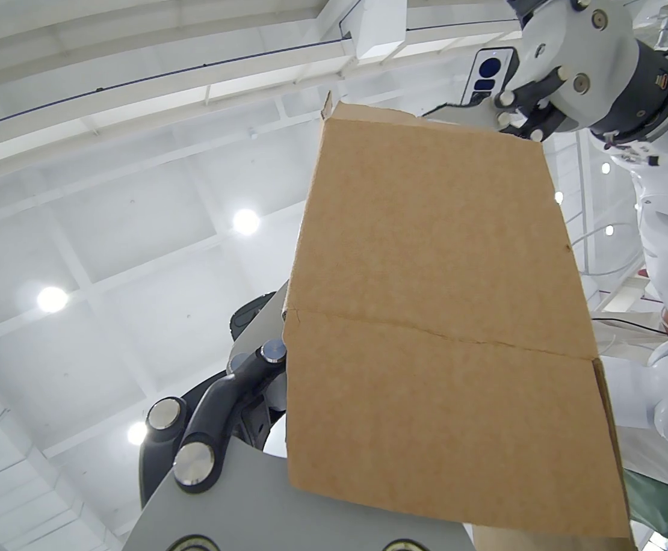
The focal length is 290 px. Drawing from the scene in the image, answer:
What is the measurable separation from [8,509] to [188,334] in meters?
4.14

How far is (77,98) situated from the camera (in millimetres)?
3551

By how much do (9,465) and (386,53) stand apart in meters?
9.32

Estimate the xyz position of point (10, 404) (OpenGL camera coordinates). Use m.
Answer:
(-6.083, -2.458, -4.670)

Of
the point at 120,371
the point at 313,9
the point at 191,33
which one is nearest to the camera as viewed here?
the point at 191,33

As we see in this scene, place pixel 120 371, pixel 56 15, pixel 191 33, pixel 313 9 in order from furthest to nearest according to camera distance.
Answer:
pixel 120 371, pixel 313 9, pixel 191 33, pixel 56 15

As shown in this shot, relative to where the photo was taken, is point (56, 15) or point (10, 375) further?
point (10, 375)

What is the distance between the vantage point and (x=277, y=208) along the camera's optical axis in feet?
18.75

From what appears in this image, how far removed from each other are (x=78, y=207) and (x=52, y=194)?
1.530 ft

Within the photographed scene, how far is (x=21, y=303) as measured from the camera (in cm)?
468.7

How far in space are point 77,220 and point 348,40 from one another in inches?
225.91

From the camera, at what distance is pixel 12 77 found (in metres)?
3.53

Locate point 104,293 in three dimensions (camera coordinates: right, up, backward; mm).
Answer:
(-4449, -363, -5147)

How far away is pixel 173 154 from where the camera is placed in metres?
4.94

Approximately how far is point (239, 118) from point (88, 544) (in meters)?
8.44

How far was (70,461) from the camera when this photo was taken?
504.6cm

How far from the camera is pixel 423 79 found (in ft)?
18.88

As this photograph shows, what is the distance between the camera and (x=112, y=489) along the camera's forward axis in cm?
534.4

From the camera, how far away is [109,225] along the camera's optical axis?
195.73 inches

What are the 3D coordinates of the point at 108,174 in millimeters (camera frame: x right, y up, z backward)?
(-4106, 1809, -4750)

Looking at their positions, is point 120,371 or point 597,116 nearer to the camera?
point 597,116

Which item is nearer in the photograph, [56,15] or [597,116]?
[597,116]

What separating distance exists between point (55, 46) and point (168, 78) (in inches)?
69.68
